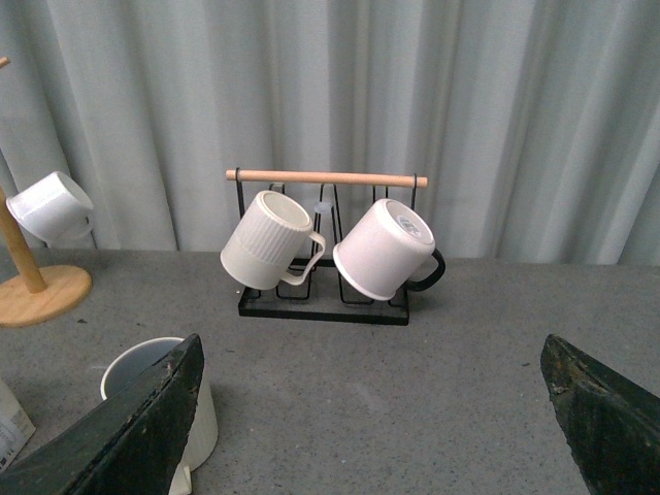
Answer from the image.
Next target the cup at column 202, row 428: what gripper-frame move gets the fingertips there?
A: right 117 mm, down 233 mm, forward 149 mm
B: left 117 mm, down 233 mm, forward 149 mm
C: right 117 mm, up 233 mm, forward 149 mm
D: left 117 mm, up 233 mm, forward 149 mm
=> B
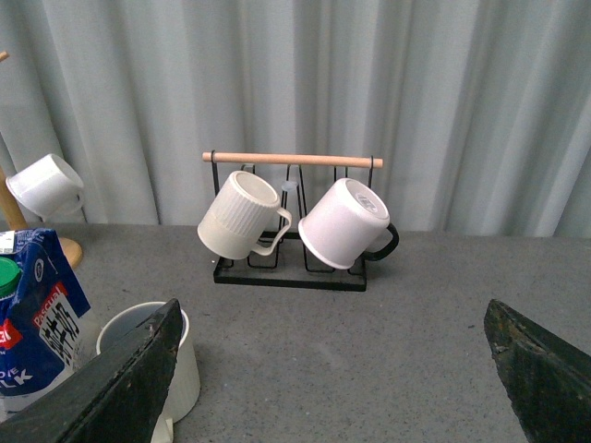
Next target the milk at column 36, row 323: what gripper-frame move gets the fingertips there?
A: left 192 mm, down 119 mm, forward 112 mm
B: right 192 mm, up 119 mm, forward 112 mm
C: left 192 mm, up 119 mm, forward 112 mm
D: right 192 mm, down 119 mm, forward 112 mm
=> A
